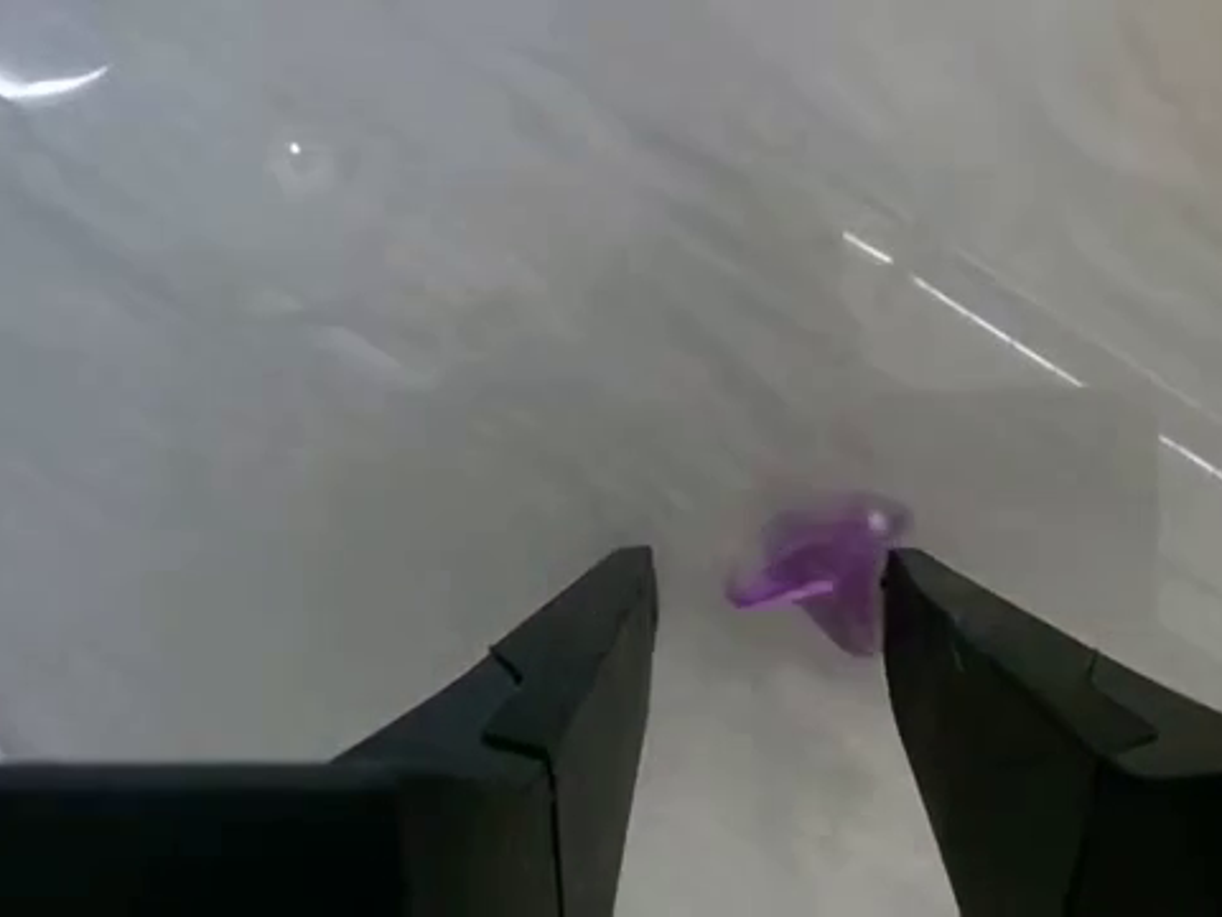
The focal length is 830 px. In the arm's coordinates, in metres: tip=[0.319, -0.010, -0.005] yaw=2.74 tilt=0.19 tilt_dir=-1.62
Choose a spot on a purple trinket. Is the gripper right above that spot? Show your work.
Purple trinket: at (815, 566)
Where the gripper would land: (786, 590)
Offset right in the picture: about 0.004 m
Offset up in the picture: about 0.004 m
Picture right, in the arm's axes = (cos(yaw), sin(yaw)) = (cos(2.74), sin(2.74)) = (-0.920, 0.391)
Picture up, in the arm's axes = (-sin(yaw), cos(yaw)) = (-0.391, -0.920)
Move = offset right * picture right + offset up * picture up = 0.004 * (-0.920, 0.391) + 0.004 * (-0.391, -0.920) = (-0.005, -0.002) m
Target = tip + move = (0.319, -0.010) + (-0.005, -0.002) = (0.314, -0.012) m
Length of the move = sqrt((-0.005)^2 + (-0.002)^2) = 0.005 m
Lined up (within 0.02 m)? 0.005 < 0.02, so yes
